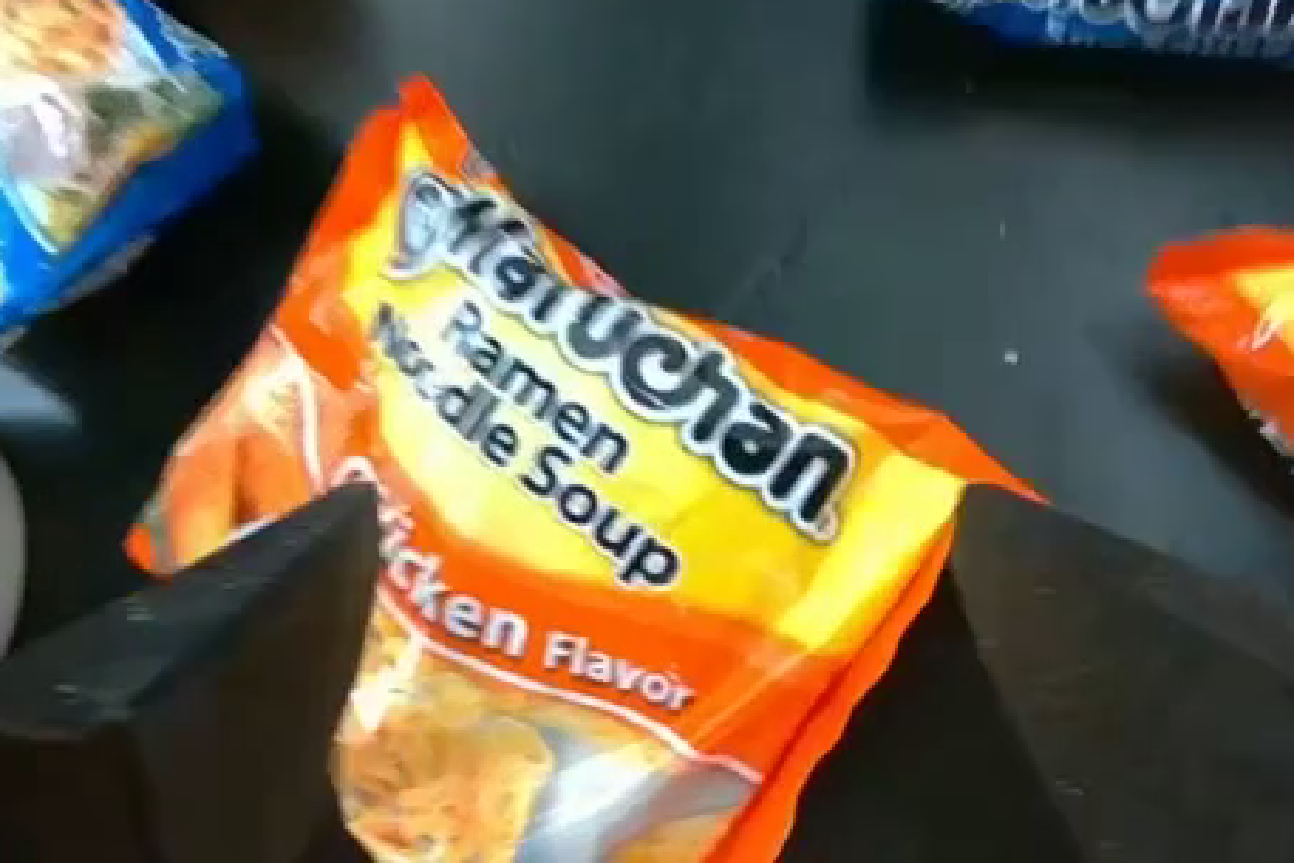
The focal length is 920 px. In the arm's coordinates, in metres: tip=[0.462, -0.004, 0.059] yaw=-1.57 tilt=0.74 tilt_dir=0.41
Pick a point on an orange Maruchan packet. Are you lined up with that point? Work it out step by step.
Orange Maruchan packet: at (666, 505)
Where the gripper would land if lowered straight down: (719, 547)
Offset right in the image ≈ -0.007 m
Offset up in the image ≈ 0.006 m
Image right, in the arm's axes = (cos(yaw), sin(yaw)) = (cos(-1.57), sin(-1.57)) = (0.001, -1.000)
Image up, in the arm's axes = (-sin(yaw), cos(yaw)) = (1.000, 0.001)
Move = offset right · image right + offset up · image up = -0.007 · (0.001, -1.000) + 0.006 · (1.000, 0.001) = (0.006, 0.007) m
Target = tip + move = (0.462, -0.004) + (0.006, 0.007) = (0.468, 0.003) m
Distance to move = √(0.006² + 0.007²) = 0.009 m
Lined up (within 0.02 m)? 0.009 < 0.02, so yes
